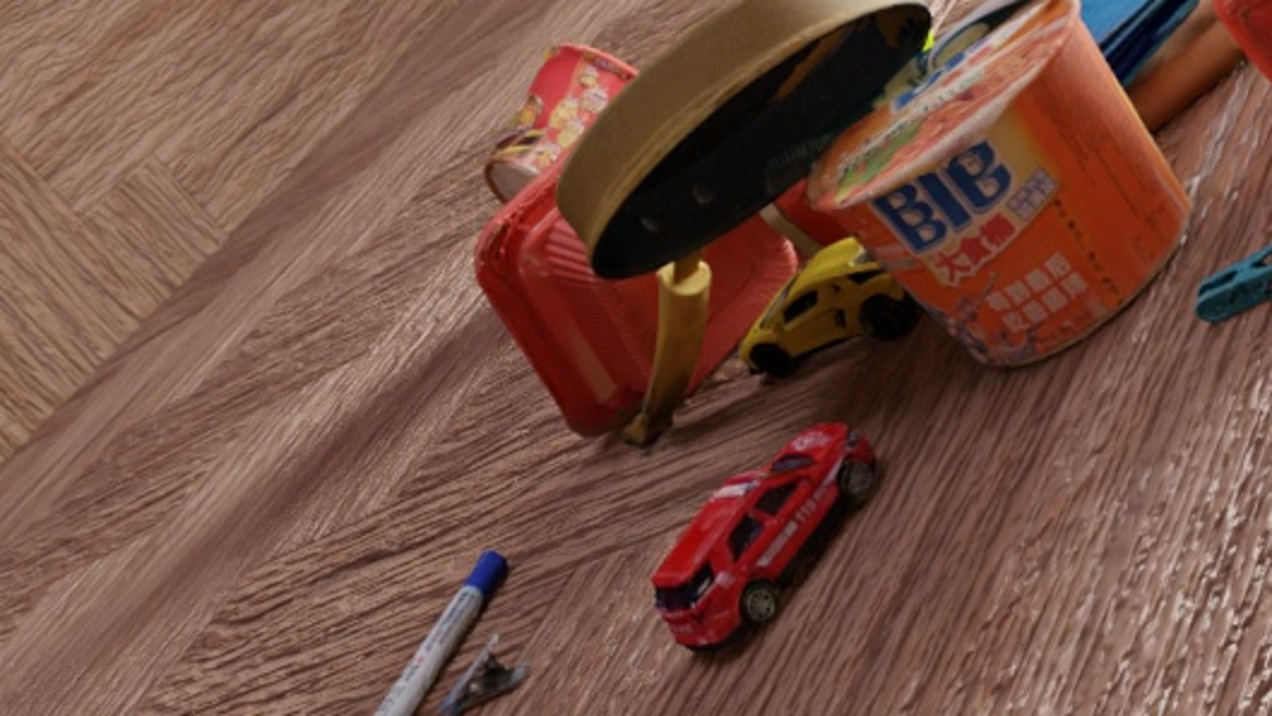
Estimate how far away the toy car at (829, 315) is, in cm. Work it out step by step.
Edge pixels: (752, 373), (870, 255)
Real size ≈ 8.6 cm
Apparent size = √((870 - 752)² + (373 - 255)²) = 167 px
Focal length ≈ 2210 px
Distance = focal length × real size / apparent size = 2210 × 8.6 / 167 = 113.8 cm
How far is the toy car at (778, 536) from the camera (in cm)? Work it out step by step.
Edge pixels: (848, 425), (676, 642)
Real size ≈ 11.9 cm
Apparent size = √((848 - 676)² + (642 - 425)²) = 277 px
Distance = focal length × real size / apparent size = 2210 × 11.9 / 277 = 94.9 cm
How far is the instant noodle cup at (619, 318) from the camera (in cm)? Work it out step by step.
Edge pixels: (545, 391), (785, 237)
Real size ≈ 16.0 cm
Apparent size = √((785 - 545)² + (391 - 237)²) = 285 px
Distance = focal length × real size / apparent size = 2210 × 16.0 / 285 = 124.1 cm
